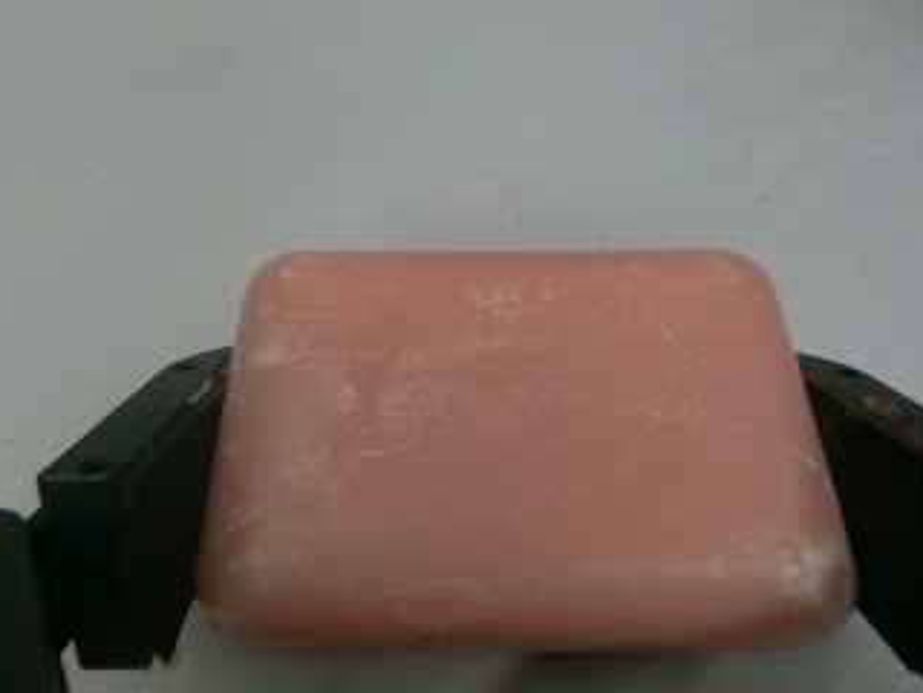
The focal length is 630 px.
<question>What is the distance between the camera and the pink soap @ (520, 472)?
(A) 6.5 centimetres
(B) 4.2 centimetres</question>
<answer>A</answer>
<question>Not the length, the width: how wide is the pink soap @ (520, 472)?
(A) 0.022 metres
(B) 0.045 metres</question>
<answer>B</answer>
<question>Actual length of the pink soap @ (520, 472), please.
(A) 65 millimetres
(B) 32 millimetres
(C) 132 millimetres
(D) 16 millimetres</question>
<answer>A</answer>
